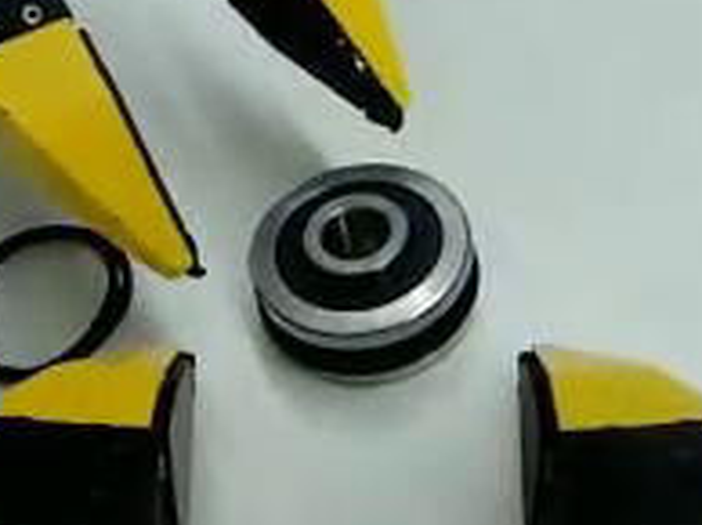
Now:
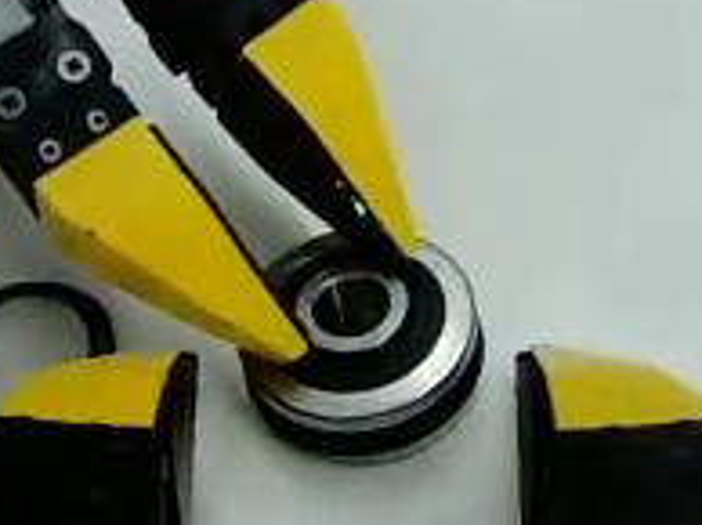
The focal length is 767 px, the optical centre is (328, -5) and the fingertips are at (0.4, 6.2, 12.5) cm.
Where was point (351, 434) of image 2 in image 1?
[350, 351]
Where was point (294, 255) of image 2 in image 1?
[308, 186]
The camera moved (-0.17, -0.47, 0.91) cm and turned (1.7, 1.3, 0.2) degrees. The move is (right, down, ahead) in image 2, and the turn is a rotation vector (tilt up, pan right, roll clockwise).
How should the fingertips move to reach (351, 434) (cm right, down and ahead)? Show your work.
Match in image 1: (350, 351)
Lens distortion: too large to triangulate
Depth by eye ≈ 10.9 cm
Right of the camera ≈ 0.4 cm
Down from the camera ≈ 7.0 cm
From the fingertips = (right, down, depth) - fingertips = (0.4, 7.0, 10.9) - (0.4, 6.2, 12.5) = (0.0, 0.8, -1.6) cm
Between the fingers? yes
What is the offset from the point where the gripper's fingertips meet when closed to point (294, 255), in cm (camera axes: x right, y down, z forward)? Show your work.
Match in image 1: (308, 186)
Lens distortion: too large to triangulate
Depth by eye ≈ 13.5 cm
Right of the camera ≈ -0.6 cm
Down from the camera ≈ 4.8 cm
From the fingertips = (right, down, depth) - fingertips = (-0.6, 4.8, 13.5) - (0.4, 6.2, 12.5) = (-1.0, -1.4, 1.0) cm
Between the fingers? maybe
